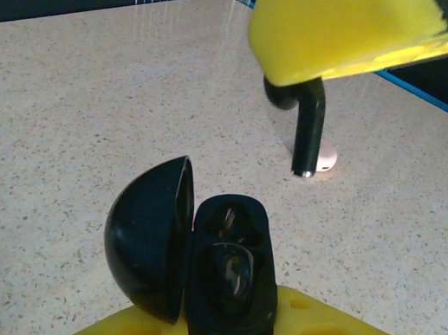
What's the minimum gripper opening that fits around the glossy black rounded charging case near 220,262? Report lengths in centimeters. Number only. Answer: 4.2
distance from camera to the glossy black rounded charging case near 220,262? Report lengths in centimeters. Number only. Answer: 6.8
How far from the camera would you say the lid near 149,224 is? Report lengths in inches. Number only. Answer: 2.6
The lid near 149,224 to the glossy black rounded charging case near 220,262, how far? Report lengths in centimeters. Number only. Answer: 1.6
